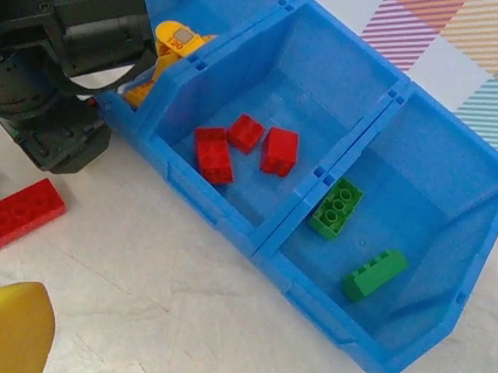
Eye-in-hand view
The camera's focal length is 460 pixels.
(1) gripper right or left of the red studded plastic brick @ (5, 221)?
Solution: right
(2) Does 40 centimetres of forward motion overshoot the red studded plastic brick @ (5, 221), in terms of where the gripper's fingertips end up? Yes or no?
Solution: yes
